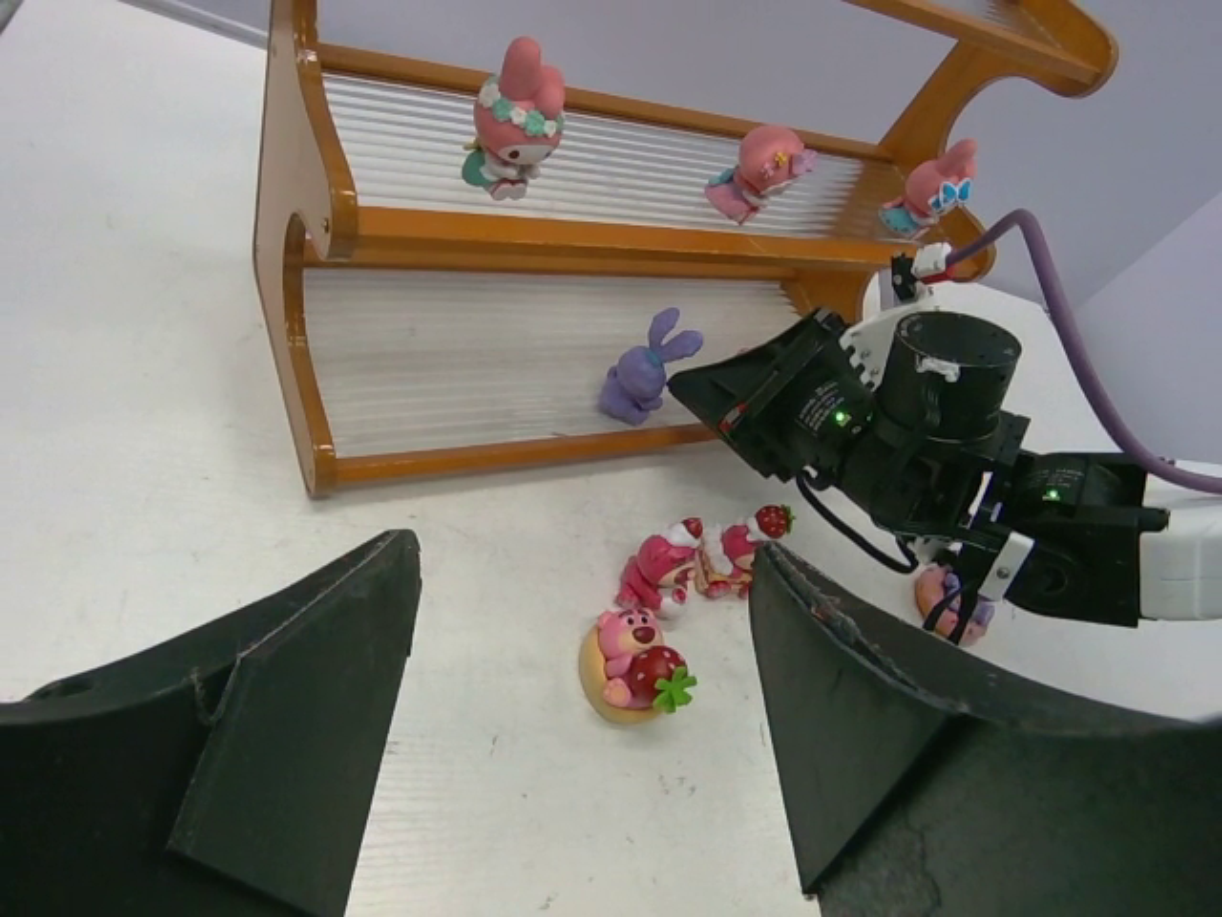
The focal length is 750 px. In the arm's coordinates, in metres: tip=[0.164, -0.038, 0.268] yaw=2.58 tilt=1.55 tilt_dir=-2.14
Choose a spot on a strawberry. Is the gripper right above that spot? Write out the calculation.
Strawberry: at (774, 520)
Where the gripper would land: (368, 823)
Gap right in the picture: about 0.196 m
Gap up in the picture: about 0.179 m
Picture right, in the arm's axes = (cos(yaw), sin(yaw)) = (cos(2.58), sin(2.58)) = (-0.846, 0.533)
Picture up, in the arm's axes = (-sin(yaw), cos(yaw)) = (-0.533, -0.846)
Move = gap right * picture right + gap up * picture up = 0.196 * (-0.846, 0.533) + 0.179 * (-0.533, -0.846) = (-0.261, -0.047) m
Target = tip + move = (0.164, -0.038) + (-0.261, -0.047) = (-0.097, -0.085) m
Distance to move = sqrt((-0.261)^2 + (-0.047)^2) = 0.265 m
Lined up (within 0.02 m)? 0.265 >= 0.02, so no
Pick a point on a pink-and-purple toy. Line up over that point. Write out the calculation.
Pink-and-purple toy: at (520, 104)
Where the gripper would land: (368, 823)
Gap right in the picture: about -0.021 m (measured parallel to the ground, though from here the point appears right of the landing spot)
Gap up in the picture: about 0.257 m
Picture right, in the arm's axes = (cos(yaw), sin(yaw)) = (cos(2.58), sin(2.58)) = (-0.846, 0.533)
Picture up, in the arm's axes = (-sin(yaw), cos(yaw)) = (-0.533, -0.846)
Move = gap right * picture right + gap up * picture up = -0.021 * (-0.846, 0.533) + 0.257 * (-0.533, -0.846) = (-0.119, -0.229) m
Target = tip + move = (0.164, -0.038) + (-0.119, -0.229) = (0.045, -0.267) m
Distance to move = sqrt((-0.119)^2 + (-0.229)^2) = 0.258 m
Already lined up (within 0.02 m)? 0.258 >= 0.02, so no
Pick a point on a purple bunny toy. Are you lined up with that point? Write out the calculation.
Purple bunny toy: at (634, 383)
Where the gripper would land: (368, 823)
Gap right in the picture: about 0.113 m
Gap up in the picture: about 0.281 m
Picture right, in the arm's axes = (cos(yaw), sin(yaw)) = (cos(2.58), sin(2.58)) = (-0.846, 0.533)
Picture up, in the arm's axes = (-sin(yaw), cos(yaw)) = (-0.533, -0.846)
Move = gap right * picture right + gap up * picture up = 0.113 * (-0.846, 0.533) + 0.281 * (-0.533, -0.846) = (-0.245, -0.177) m
Target = tip + move = (0.164, -0.038) + (-0.245, -0.177) = (-0.081, -0.215) m
Distance to move = sqrt((-0.245)^2 + (-0.177)^2) = 0.302 m
Lined up (within 0.02 m)? 0.302 >= 0.02, so no
